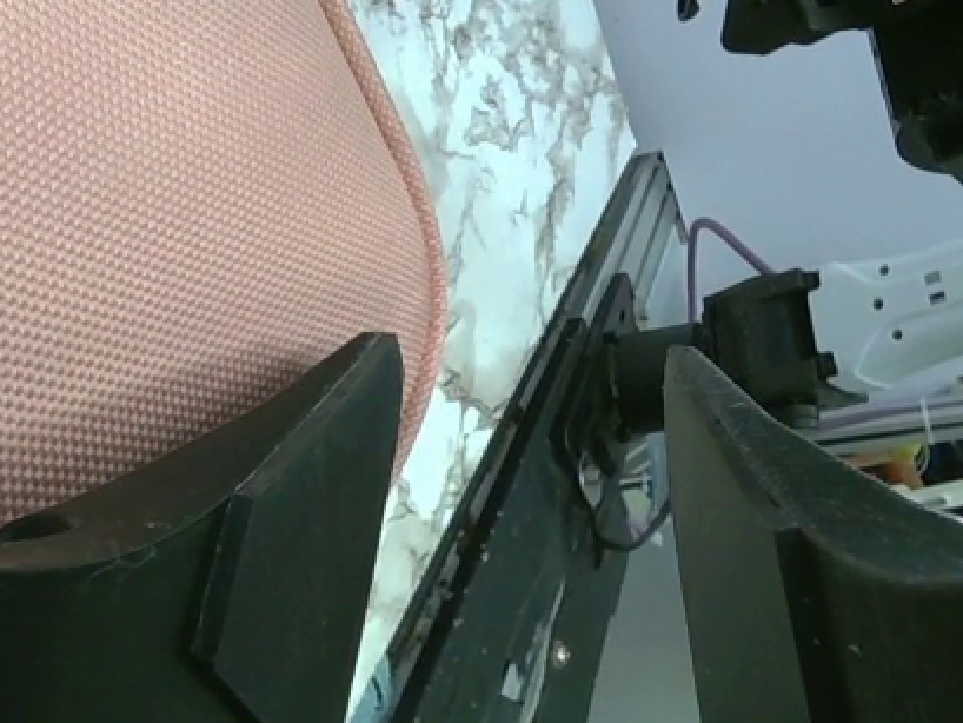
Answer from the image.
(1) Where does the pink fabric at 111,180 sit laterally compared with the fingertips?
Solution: Around 5.7 centimetres left.
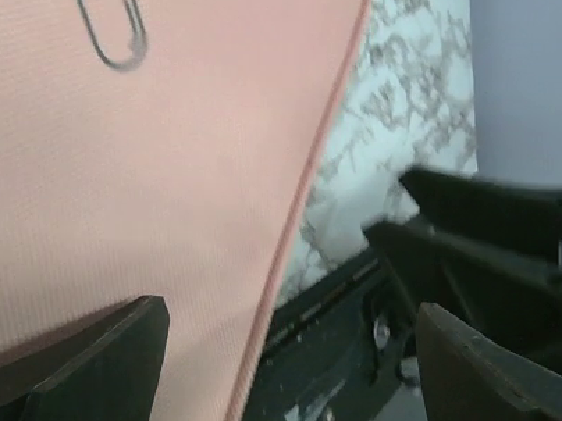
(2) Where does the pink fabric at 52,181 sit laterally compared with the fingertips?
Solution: Around 5.1 centimetres left.
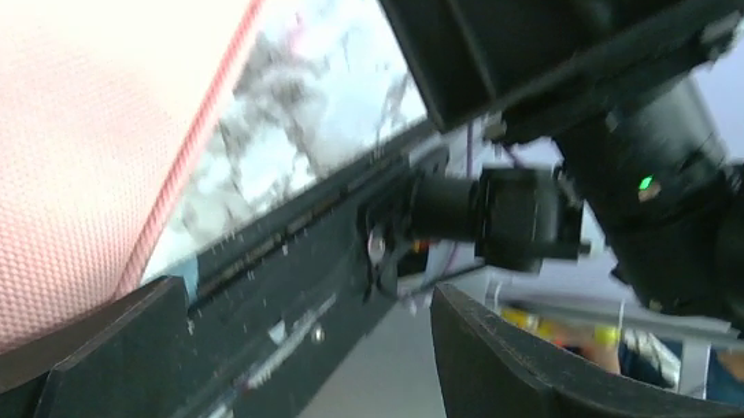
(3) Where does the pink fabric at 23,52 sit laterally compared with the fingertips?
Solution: Around 8.7 centimetres left.
